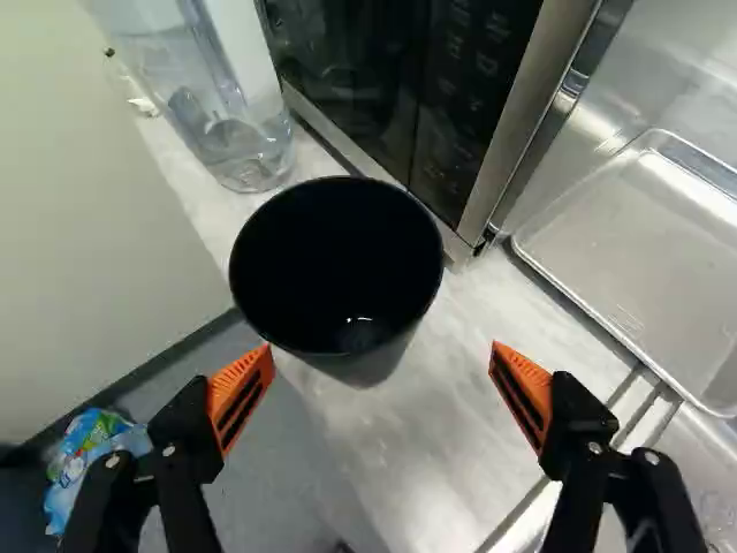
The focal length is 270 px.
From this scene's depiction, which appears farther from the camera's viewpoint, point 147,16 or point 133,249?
point 133,249

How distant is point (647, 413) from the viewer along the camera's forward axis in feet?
0.769

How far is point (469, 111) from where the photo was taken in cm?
16.2

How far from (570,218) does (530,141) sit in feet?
0.766

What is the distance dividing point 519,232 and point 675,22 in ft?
0.573

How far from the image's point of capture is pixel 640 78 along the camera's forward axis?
0.176 m

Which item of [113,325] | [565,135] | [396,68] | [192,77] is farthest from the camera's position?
[113,325]

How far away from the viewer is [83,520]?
80 mm

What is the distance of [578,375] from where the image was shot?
0.821 feet

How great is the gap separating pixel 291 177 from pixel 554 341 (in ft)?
1.198

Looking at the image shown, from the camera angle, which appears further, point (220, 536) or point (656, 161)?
point (220, 536)

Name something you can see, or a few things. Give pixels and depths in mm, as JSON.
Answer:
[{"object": "tray", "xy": [645, 258], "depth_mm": 300}, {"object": "upright cup", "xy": [335, 267], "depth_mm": 198}, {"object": "microwave", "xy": [425, 91], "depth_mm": 180}]

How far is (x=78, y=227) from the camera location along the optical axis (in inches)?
24.55

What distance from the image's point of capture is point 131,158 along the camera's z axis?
23.35 inches

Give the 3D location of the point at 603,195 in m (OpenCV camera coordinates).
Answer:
(0.284, -0.119, 0.342)

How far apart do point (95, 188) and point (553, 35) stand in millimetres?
860

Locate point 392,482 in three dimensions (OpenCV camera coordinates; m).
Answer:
(0.011, 0.156, 0.221)

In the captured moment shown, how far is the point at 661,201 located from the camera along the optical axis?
0.338 meters
